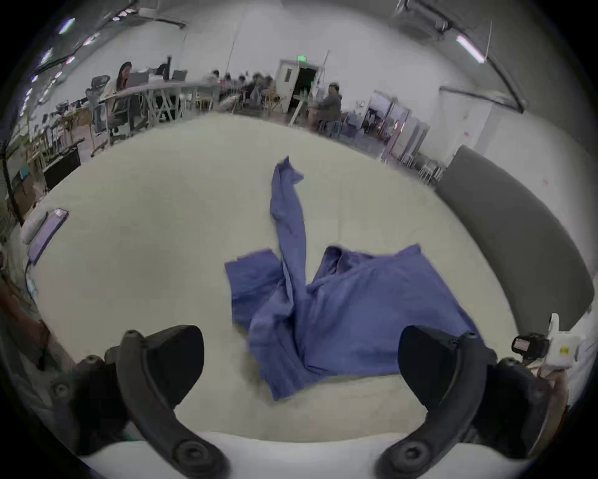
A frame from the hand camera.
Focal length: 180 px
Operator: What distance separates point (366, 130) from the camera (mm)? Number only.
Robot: 6062
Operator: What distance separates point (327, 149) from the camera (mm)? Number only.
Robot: 912
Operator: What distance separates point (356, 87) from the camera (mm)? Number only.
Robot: 4619
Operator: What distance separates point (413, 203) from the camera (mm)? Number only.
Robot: 724
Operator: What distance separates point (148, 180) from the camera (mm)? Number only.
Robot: 320
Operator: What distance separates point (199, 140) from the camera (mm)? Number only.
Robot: 561
